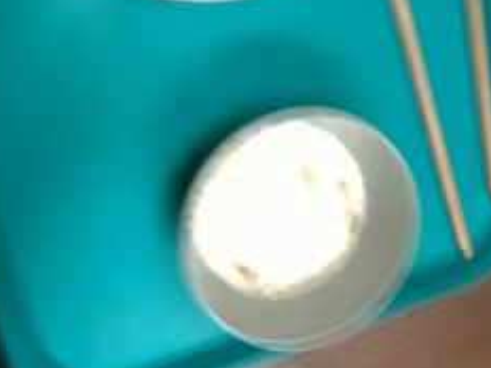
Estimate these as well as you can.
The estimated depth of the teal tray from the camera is 31.7 cm.
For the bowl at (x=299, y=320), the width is 12.1 cm.
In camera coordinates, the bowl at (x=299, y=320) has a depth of 35.9 cm.
